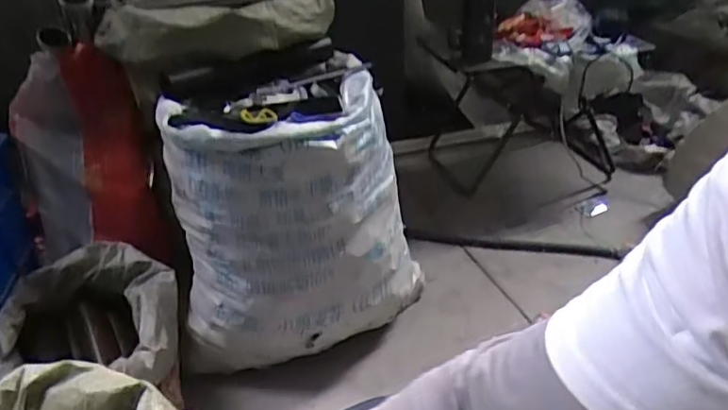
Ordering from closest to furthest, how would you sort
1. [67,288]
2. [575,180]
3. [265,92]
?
[265,92]
[67,288]
[575,180]

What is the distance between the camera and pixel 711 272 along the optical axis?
0.811 ft

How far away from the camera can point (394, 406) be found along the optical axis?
382mm

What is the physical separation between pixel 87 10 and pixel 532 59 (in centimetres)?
94.6

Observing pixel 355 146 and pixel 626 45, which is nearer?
pixel 355 146

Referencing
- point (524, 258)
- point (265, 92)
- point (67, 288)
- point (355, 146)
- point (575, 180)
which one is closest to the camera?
point (355, 146)

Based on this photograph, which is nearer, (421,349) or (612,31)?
(421,349)

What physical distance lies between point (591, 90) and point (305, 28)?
734 millimetres

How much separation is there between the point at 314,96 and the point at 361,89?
0.324 feet

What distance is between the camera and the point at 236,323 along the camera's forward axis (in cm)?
104.1

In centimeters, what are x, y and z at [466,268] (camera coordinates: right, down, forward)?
(23.4, 14.5, 137.1)

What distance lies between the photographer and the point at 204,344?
1.103m

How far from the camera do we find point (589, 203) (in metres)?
1.543

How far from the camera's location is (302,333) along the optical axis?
106.2cm

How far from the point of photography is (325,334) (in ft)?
3.593

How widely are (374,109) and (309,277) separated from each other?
29.8 centimetres

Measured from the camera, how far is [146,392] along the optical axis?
0.536 metres

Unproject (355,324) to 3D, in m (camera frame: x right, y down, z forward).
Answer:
(-0.015, 0.222, 1.117)

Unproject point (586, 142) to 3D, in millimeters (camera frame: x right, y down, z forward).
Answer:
(645, -182, 1744)

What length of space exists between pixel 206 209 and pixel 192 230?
8.9cm

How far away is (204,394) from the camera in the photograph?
1.100 m

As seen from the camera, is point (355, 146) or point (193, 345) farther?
point (193, 345)

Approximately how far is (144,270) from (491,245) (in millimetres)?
782
